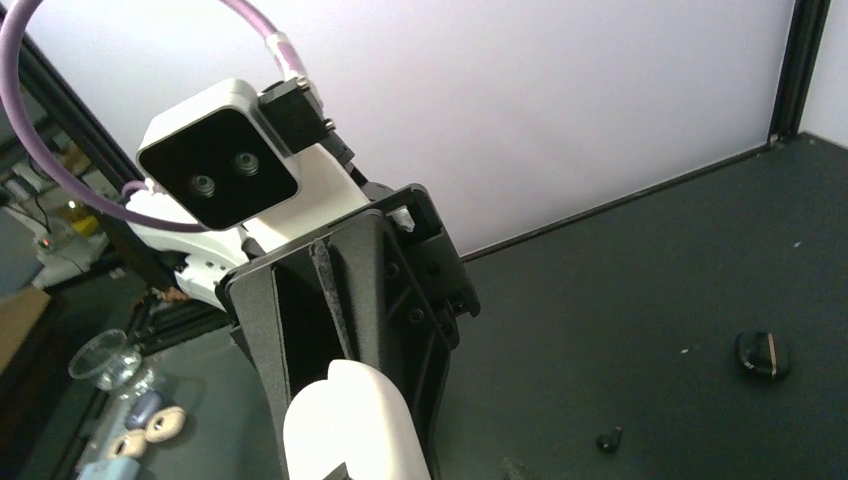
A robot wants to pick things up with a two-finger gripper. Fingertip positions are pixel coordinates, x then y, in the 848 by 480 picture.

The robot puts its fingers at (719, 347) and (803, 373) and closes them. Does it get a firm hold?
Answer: Yes

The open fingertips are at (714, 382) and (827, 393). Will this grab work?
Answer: No

